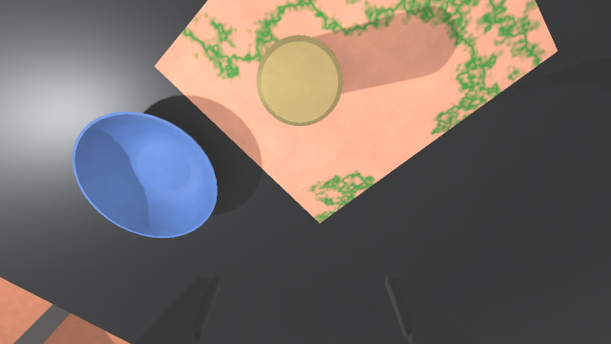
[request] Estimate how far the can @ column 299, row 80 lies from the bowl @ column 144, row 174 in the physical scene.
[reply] Roughly 280 mm in a straight line.
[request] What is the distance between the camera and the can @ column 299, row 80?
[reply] 195 mm.
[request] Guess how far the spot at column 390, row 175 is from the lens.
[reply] Roughly 363 mm from the viewpoint.
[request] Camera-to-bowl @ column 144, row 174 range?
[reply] Close to 359 mm.
